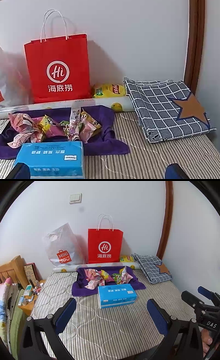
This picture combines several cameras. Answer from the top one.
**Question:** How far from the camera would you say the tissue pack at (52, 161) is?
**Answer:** approx. 31.4 centimeters

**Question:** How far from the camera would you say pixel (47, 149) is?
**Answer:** approx. 34.7 centimeters

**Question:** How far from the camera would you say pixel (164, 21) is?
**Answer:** approx. 66.4 centimeters

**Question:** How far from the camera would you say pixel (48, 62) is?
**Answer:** approx. 57.5 centimeters

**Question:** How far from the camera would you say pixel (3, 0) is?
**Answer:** approx. 53.5 centimeters

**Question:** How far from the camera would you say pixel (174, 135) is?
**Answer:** approx. 45.8 centimeters

